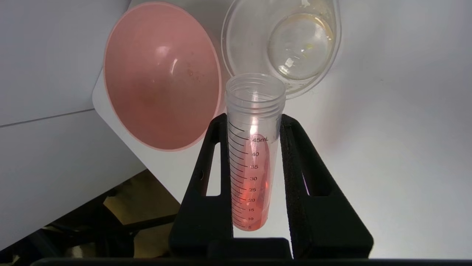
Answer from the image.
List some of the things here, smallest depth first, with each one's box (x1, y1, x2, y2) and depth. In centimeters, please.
1. clear glass bowl: [221, 0, 341, 99]; 25.0 cm
2. pink bowl: [104, 2, 222, 151]; 31.3 cm

